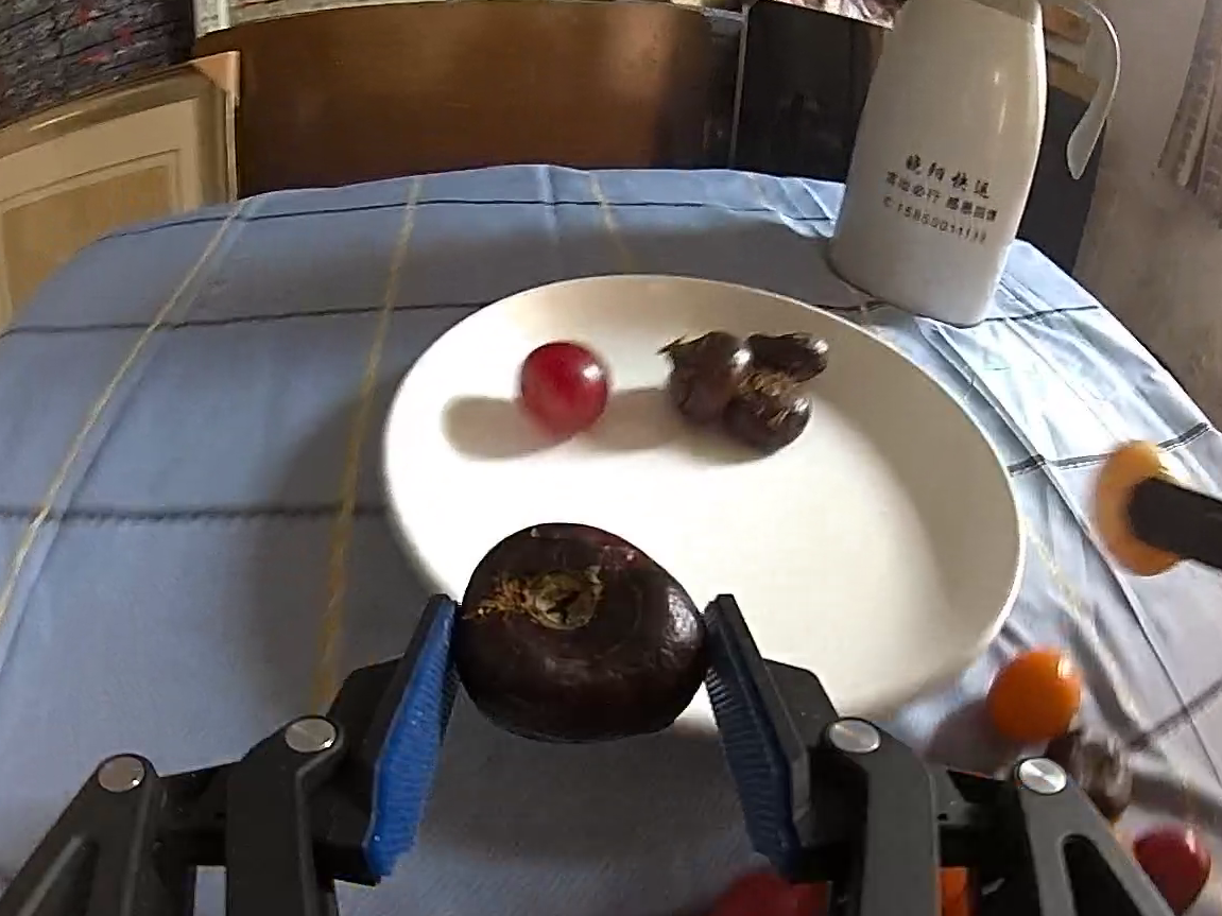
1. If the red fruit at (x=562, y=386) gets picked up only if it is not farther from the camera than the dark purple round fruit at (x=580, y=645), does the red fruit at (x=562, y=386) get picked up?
No
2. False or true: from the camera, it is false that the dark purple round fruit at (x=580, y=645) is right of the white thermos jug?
True
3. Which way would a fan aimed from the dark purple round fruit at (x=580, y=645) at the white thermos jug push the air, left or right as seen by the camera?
Right
